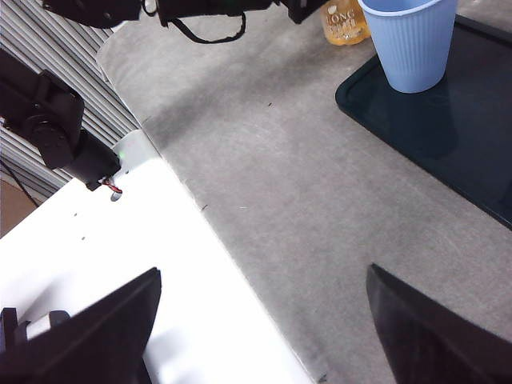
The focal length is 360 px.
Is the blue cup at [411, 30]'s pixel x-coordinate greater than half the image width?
yes
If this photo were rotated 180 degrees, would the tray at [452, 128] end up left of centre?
yes
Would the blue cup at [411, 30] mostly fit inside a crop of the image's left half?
no
